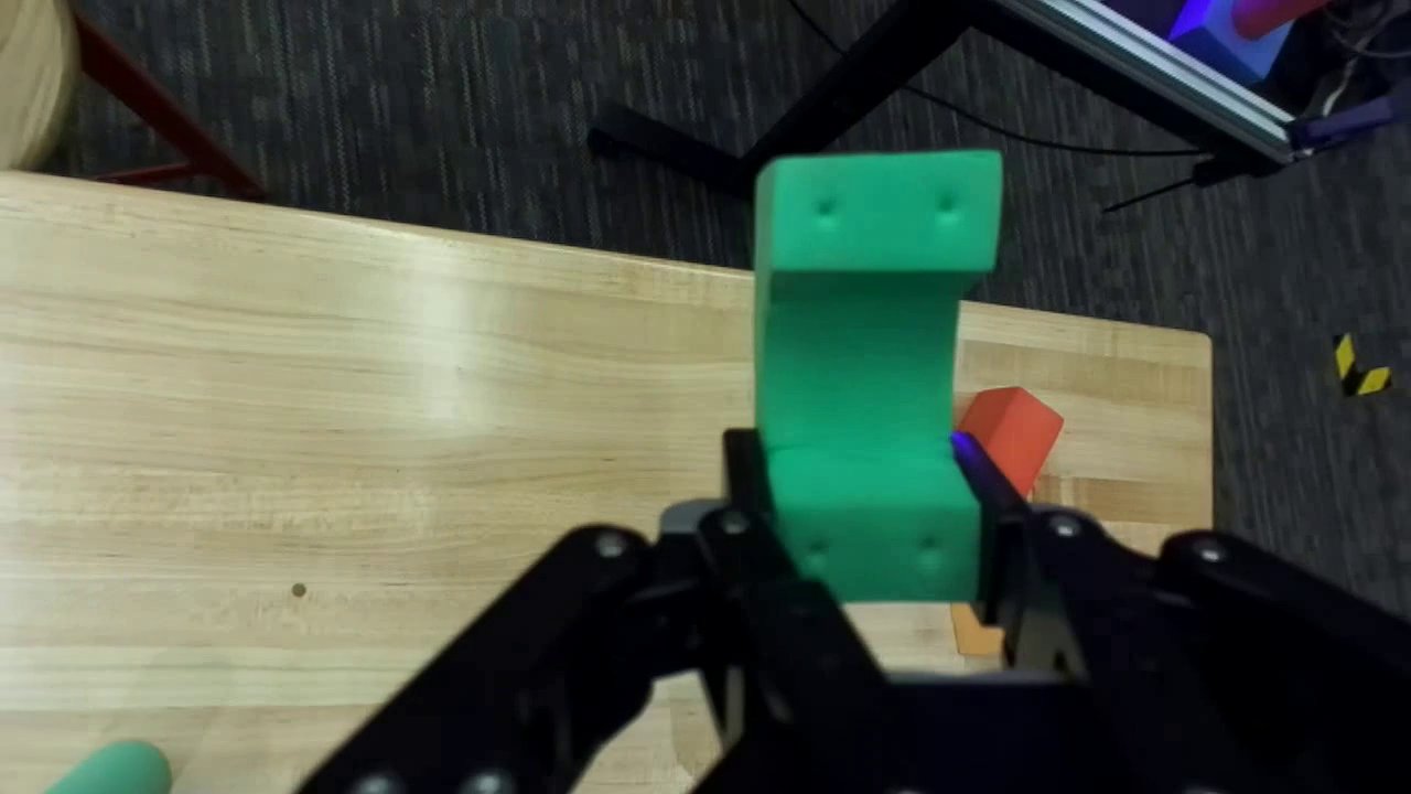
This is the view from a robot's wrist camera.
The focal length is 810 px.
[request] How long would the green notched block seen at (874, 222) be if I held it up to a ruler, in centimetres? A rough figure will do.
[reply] 8 centimetres
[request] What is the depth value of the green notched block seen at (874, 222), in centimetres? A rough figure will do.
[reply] 14 centimetres
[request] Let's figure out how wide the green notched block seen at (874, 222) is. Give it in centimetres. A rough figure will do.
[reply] 4 centimetres
